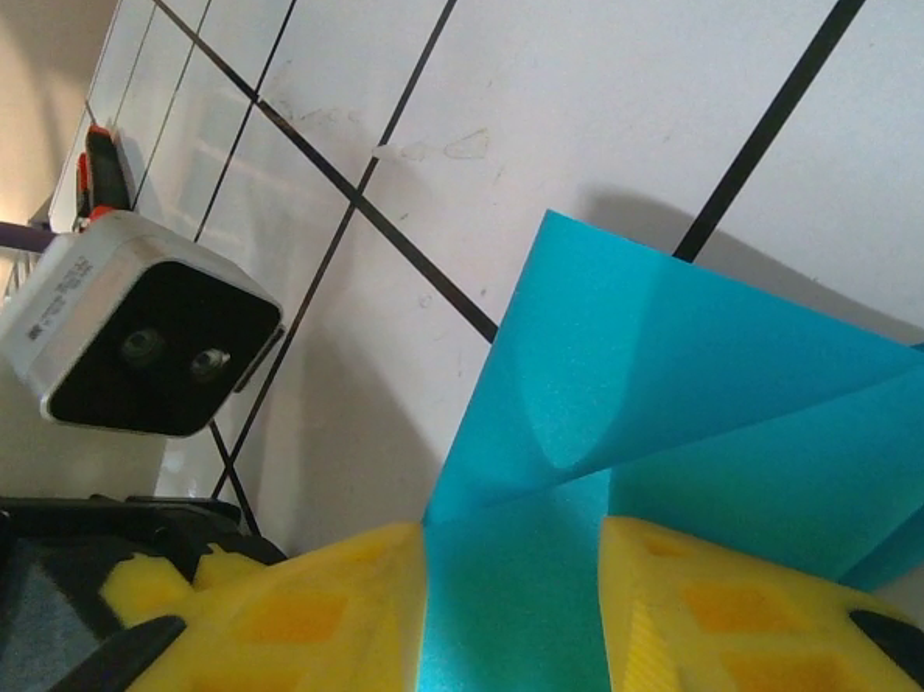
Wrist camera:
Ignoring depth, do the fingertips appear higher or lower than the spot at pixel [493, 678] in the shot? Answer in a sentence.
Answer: In the shot, the fingertips appear higher than the spot at pixel [493, 678].
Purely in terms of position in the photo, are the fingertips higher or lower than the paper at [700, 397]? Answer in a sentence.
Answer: The fingertips are lower in the photo.
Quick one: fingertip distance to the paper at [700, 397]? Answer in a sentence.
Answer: Measured at the fingertips, my distance to the paper at [700, 397] is 37mm.
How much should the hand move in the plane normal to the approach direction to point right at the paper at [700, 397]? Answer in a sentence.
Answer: To center the paper at [700, 397] on the tool axis, the gripper moves 27mm right and 23mm up.
